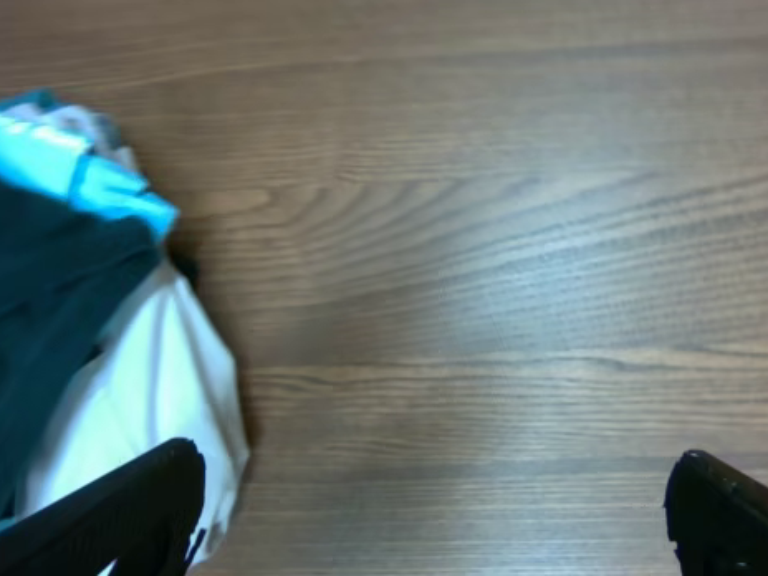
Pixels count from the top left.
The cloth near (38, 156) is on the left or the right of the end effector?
With the gripper as reference, the cloth near (38, 156) sits to the left.

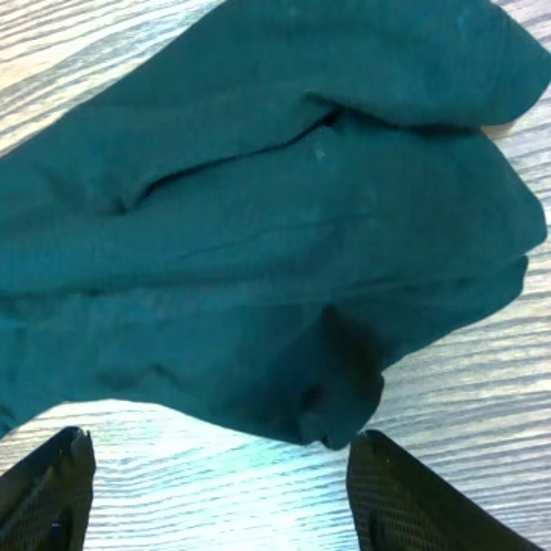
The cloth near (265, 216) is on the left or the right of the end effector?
With the gripper as reference, the cloth near (265, 216) sits to the right.

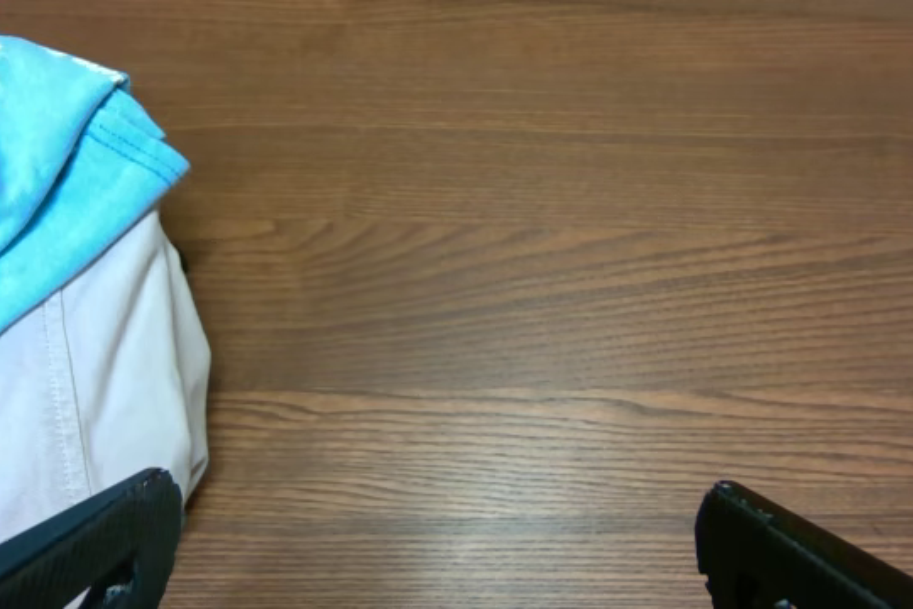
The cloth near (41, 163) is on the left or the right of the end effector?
With the gripper as reference, the cloth near (41, 163) sits to the left.

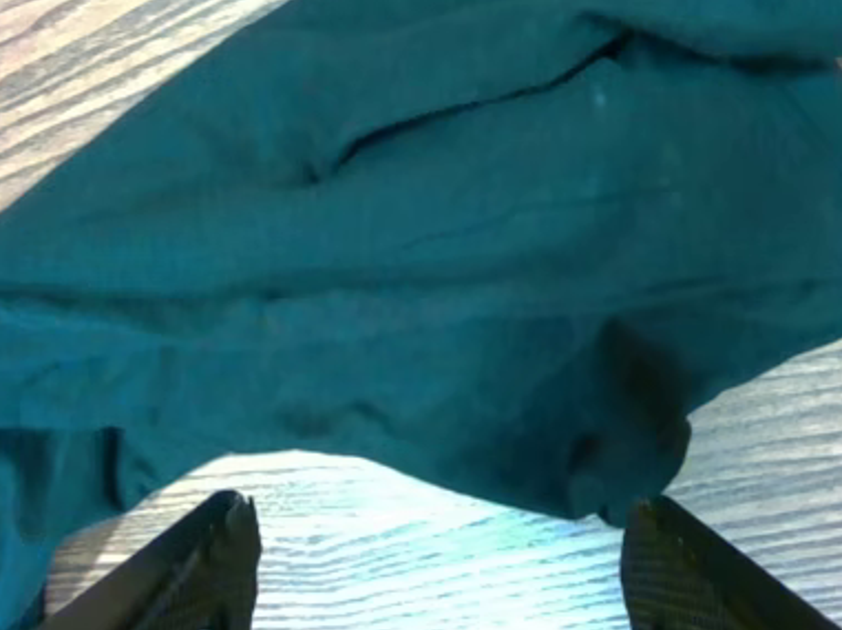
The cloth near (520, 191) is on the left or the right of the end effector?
With the gripper as reference, the cloth near (520, 191) sits to the right.

